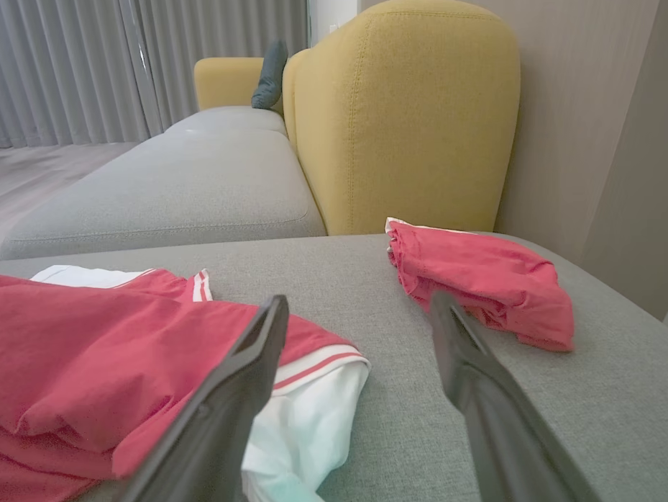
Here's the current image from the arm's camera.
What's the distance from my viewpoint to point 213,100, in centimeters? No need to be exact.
272 centimeters.
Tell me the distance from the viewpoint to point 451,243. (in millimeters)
326 millimeters.
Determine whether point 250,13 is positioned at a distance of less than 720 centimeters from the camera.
Yes.
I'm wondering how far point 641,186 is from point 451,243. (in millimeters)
347 millimeters.
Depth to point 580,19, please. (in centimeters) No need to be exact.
48 centimeters.
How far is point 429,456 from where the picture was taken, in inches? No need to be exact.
8 inches.
